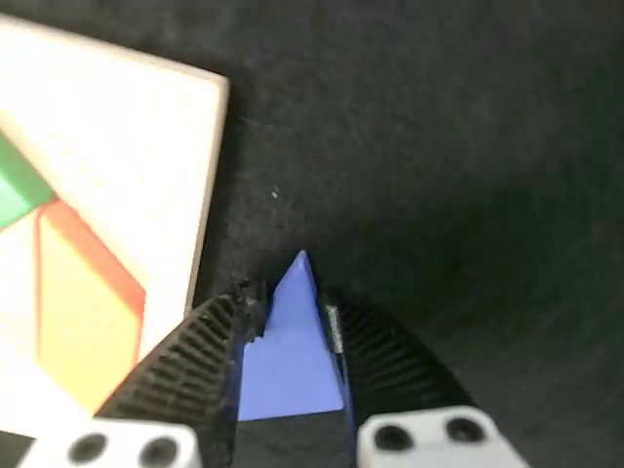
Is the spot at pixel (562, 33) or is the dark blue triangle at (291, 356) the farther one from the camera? the dark blue triangle at (291, 356)
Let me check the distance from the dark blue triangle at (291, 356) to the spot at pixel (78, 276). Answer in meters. 0.061 meters
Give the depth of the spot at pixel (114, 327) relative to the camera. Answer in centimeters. 11.7 centimeters
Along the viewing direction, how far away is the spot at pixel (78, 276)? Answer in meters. 0.110 meters
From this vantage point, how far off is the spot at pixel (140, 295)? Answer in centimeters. 11.9 centimeters
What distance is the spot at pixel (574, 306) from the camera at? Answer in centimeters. 11.6 centimeters
